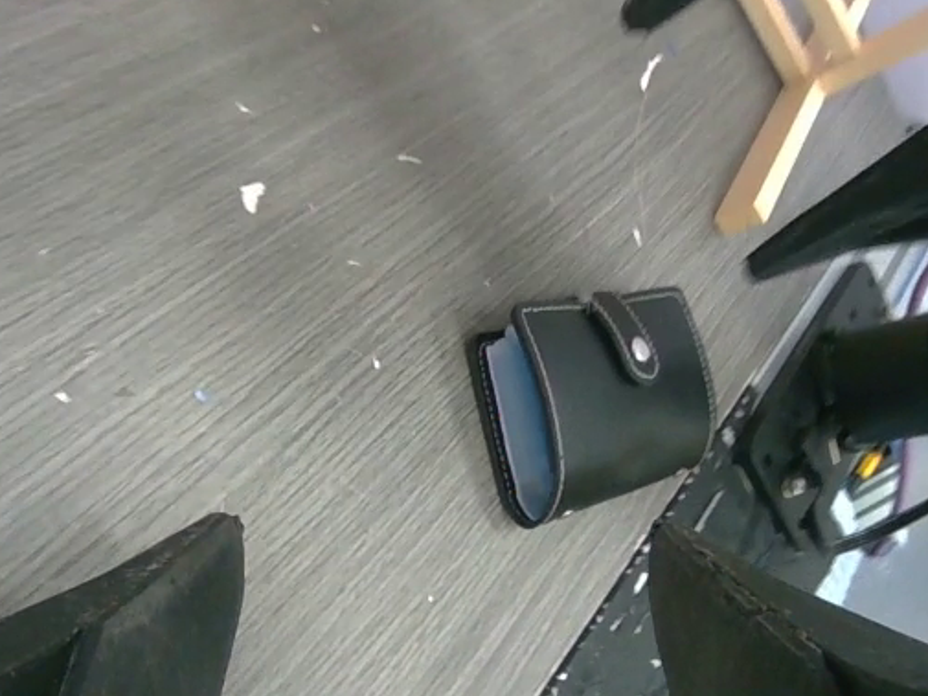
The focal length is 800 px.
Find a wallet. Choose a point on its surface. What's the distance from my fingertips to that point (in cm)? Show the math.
Where the fingertips would meet: at (444, 539), depth ≈ 14.9 cm
Wallet: at (596, 397), depth ≈ 27.4 cm
Ahead = object depth − fingertip depth = 27.4 − 14.9 = 12.5 cm
Right of the fingertips ≈ 5.0 cm
Down from the fingertips ≈ -3.4 cm
Total distance = √(ahead² + right² + down²) = √(12.5² + 5.0² + (-3.4)²) = 13.9 cm
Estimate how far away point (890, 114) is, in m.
0.572
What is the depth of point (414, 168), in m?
0.277
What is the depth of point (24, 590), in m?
0.186
